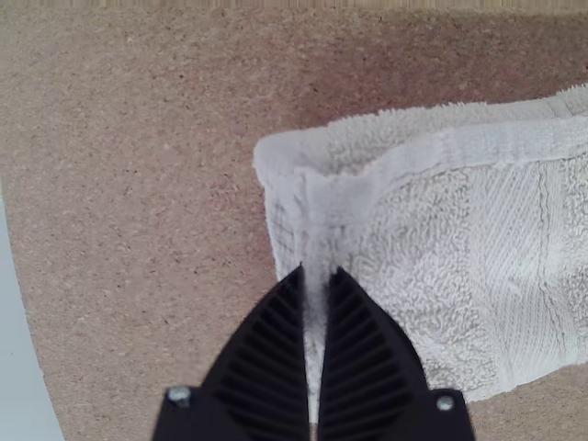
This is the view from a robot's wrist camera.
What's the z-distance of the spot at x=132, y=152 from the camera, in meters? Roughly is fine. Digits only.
0.15

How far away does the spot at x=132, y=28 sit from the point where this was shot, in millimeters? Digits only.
146

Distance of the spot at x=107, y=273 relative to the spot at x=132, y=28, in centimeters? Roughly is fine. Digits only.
8

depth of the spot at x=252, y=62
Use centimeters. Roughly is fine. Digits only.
15

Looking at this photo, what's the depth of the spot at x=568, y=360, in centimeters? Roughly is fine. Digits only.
15

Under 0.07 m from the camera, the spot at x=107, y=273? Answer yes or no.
no

